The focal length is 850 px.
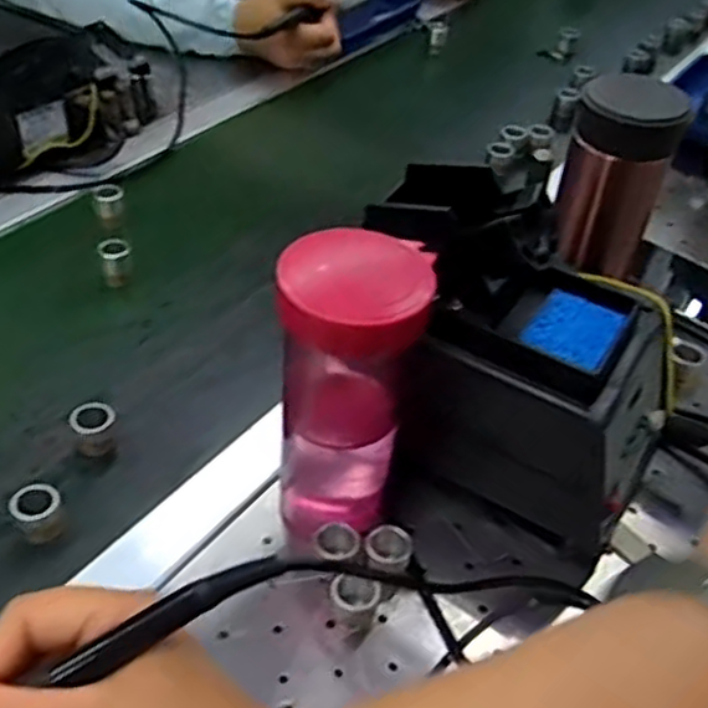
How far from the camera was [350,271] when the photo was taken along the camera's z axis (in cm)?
37.9

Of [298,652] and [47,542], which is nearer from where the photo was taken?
[298,652]

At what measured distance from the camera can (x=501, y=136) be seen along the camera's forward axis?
0.911 m

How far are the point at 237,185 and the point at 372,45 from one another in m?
0.417

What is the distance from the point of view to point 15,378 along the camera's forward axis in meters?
0.573

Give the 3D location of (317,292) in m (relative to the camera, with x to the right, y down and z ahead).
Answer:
(-0.016, -0.027, 0.373)

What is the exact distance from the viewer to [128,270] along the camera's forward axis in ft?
2.175

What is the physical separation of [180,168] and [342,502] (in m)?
0.419

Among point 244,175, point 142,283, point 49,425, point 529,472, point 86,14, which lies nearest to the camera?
point 529,472

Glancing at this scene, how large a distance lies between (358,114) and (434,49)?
0.335m

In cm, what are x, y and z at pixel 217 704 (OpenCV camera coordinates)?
(-5.2, 13.3, 31.8)

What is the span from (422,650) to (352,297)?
19.0 cm

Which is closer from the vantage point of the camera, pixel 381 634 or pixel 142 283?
pixel 381 634

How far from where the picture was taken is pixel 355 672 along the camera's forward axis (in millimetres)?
424

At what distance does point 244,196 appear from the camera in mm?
747

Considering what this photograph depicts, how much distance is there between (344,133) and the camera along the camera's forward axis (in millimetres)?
897

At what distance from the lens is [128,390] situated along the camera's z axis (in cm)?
55.2

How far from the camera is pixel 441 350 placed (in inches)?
18.08

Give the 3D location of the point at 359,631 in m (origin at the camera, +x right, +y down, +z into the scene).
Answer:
(0.003, 0.146, 0.442)

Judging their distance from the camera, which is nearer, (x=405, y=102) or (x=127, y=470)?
(x=127, y=470)

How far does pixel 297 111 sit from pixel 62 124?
0.912 ft

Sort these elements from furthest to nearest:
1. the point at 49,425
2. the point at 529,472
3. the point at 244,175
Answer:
the point at 244,175
the point at 49,425
the point at 529,472
